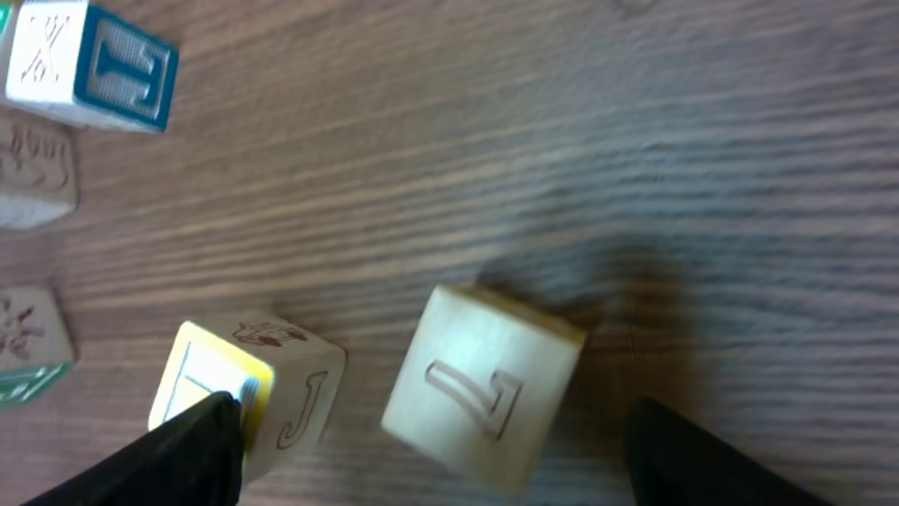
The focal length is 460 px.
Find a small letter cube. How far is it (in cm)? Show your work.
Pixel: (35, 345)
Edges: (37, 287), (37, 395)
Span in pixels = 395 - 287 = 108 px
True span ≈ 3.9 cm
Depth = focal length · true span / span in pixels = 460 · 3.9 / 108 = 16.6 cm
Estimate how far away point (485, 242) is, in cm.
11.9
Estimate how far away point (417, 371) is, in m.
0.092
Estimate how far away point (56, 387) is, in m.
0.167
